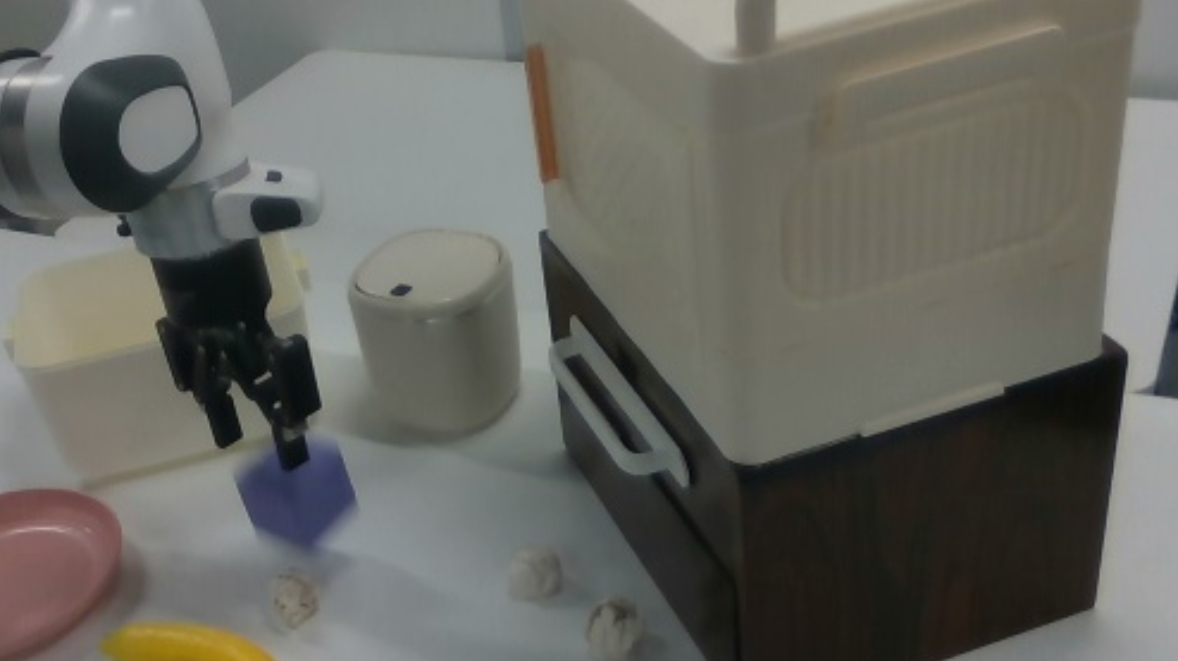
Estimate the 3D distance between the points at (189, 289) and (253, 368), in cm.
7.4
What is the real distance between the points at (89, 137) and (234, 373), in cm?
23.1
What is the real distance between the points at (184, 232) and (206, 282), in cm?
4.0
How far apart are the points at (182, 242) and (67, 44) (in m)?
0.148
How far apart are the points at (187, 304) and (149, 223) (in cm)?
6.2
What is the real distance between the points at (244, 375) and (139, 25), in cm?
25.0
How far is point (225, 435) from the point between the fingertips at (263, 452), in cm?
3.8
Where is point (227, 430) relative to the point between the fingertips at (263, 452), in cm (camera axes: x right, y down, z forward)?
-3.0, -1.5, 1.9
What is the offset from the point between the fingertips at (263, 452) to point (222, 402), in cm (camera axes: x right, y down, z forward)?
-3.2, -3.7, 1.1
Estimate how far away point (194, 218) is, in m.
0.938
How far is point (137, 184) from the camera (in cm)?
85.3
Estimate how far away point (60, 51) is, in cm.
85.2
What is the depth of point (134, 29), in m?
0.871
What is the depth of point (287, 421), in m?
0.994
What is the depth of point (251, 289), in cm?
98.3
